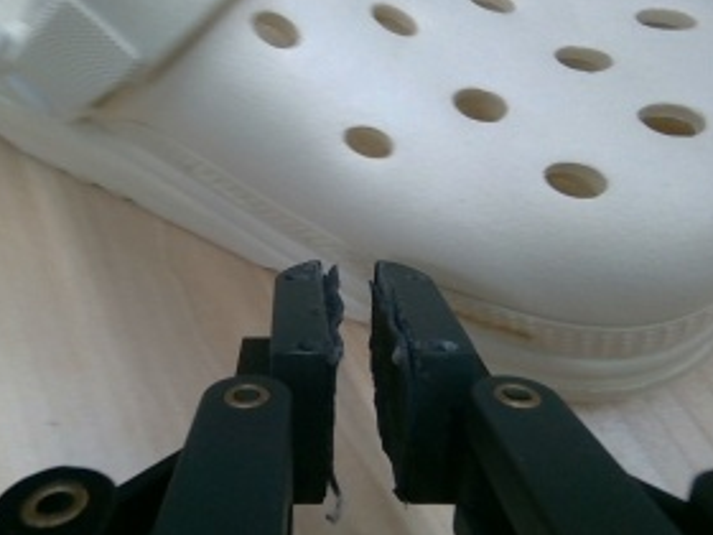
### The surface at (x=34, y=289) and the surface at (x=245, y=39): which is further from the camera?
Ranking the surface at (x=34, y=289) and the surface at (x=245, y=39) by depth, the farther comes out as the surface at (x=34, y=289).

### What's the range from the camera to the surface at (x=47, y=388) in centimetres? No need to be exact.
Relative to the camera, the surface at (x=47, y=388) sits at a depth of 16 cm.

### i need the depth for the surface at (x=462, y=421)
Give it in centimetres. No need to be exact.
The depth of the surface at (x=462, y=421) is 8 cm.

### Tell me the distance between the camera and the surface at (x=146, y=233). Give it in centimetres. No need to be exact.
The depth of the surface at (x=146, y=233) is 18 cm.

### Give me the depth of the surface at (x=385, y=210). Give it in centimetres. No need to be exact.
From the viewpoint of this photo, the surface at (x=385, y=210) is 11 cm away.

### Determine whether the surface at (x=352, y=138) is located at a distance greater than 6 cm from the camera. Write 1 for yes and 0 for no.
1

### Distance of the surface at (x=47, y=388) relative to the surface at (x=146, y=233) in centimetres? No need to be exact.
Measured point to point, the surface at (x=146, y=233) and the surface at (x=47, y=388) are 6 cm apart.

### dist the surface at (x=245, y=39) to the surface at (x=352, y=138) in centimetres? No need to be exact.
Between the surface at (x=245, y=39) and the surface at (x=352, y=138), the distance is 4 cm.

